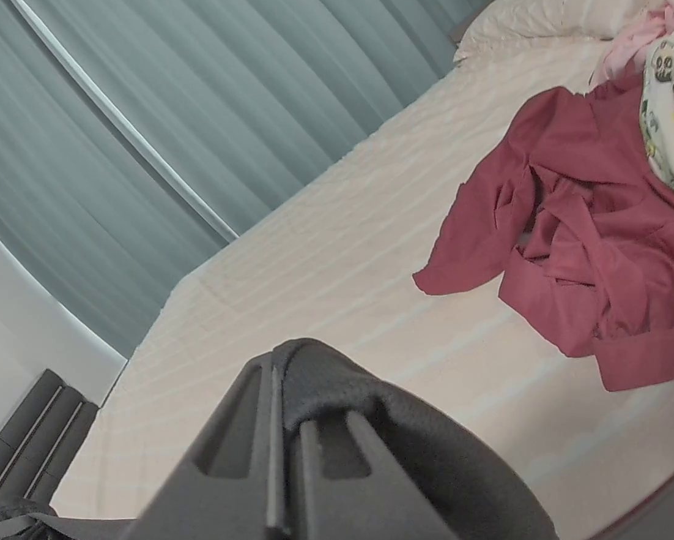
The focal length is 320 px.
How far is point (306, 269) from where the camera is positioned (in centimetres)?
69.9

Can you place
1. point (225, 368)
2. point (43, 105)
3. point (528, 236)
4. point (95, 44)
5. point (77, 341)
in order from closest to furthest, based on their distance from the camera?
point (528, 236) → point (225, 368) → point (95, 44) → point (43, 105) → point (77, 341)

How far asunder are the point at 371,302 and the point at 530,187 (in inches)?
10.58

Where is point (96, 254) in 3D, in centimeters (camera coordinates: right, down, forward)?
(-150.6, -2.9, 165.9)

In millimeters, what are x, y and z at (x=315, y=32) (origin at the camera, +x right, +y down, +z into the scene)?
(-57, -973, 1081)

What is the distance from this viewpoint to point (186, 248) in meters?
1.648

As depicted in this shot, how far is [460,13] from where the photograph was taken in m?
1.120

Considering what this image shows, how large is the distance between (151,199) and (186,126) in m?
0.465

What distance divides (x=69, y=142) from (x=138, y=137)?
0.472m

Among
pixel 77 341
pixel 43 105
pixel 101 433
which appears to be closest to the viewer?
pixel 101 433

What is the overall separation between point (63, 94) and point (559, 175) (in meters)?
1.978

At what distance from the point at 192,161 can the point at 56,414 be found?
1886mm

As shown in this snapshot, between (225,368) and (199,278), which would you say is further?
(199,278)

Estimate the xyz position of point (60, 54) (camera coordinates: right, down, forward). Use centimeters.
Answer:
(-137.2, -101.9, 95.0)

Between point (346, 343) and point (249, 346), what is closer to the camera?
point (346, 343)

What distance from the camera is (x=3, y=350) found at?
1542 millimetres

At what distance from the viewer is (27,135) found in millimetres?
1170

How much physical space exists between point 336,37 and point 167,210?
1.212m

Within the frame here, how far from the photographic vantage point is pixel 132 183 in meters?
1.403

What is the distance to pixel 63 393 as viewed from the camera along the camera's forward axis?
166.3 centimetres

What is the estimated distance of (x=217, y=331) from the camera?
0.755 meters

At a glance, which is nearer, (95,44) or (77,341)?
(95,44)

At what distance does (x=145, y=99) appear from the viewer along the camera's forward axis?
1.162 meters
